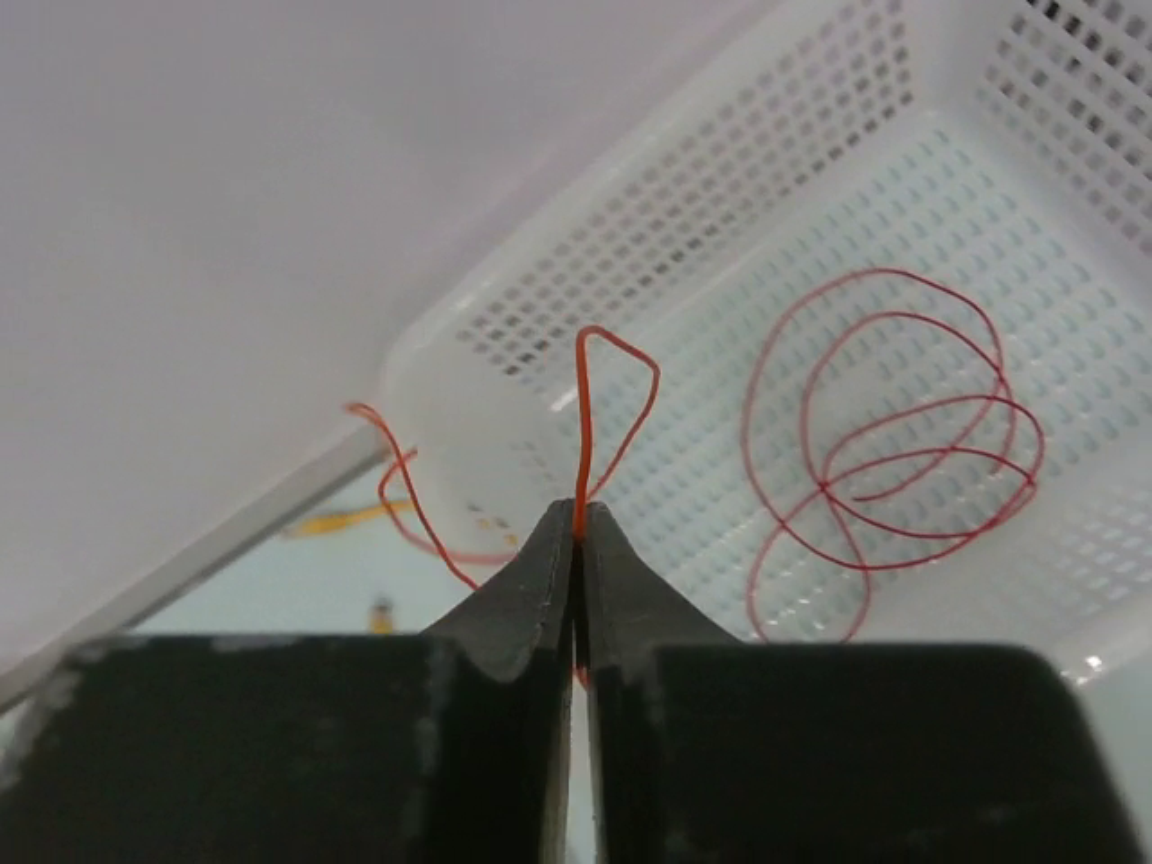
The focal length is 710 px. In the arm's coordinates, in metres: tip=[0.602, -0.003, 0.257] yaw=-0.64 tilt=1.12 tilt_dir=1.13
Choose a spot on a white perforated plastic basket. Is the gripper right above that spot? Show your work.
White perforated plastic basket: at (962, 143)
Where the gripper would land: (754, 550)
Error right in the picture ≈ 0.116 m
Error up in the picture ≈ 0.201 m
Picture right, in the arm's axes = (cos(yaw), sin(yaw)) = (cos(-0.64), sin(-0.64)) = (0.802, -0.597)
Picture up, in the arm's axes = (-sin(yaw), cos(yaw)) = (0.597, 0.802)
Move = error right × picture right + error up × picture up = 0.116 × (0.802, -0.597) + 0.201 × (0.597, 0.802) = (0.213, 0.092) m
Target = tip + move = (0.602, -0.003) + (0.213, 0.092) = (0.815, 0.089) m
Distance to move = √(0.213² + 0.092²) = 0.232 m
Lined up (within 0.02 m)? 0.232 ≥ 0.02, so no
